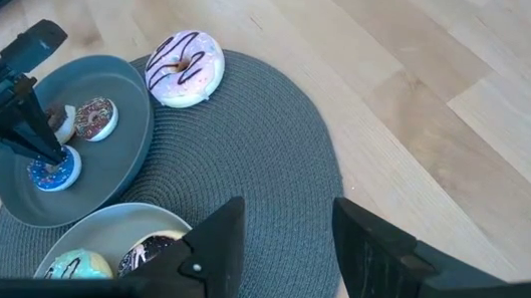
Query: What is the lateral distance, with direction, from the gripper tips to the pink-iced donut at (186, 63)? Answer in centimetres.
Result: left 8.6 centimetres
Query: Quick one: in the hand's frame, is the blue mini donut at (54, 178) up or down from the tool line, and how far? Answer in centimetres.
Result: down 7.5 centimetres
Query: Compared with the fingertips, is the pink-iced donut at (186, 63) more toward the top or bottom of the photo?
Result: top
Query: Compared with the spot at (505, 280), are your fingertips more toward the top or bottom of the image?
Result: top
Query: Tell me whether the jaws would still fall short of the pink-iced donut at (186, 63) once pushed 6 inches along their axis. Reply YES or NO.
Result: YES
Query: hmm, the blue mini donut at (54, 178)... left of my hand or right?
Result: left
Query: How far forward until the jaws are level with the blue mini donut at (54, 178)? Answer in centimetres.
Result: 20.8 centimetres
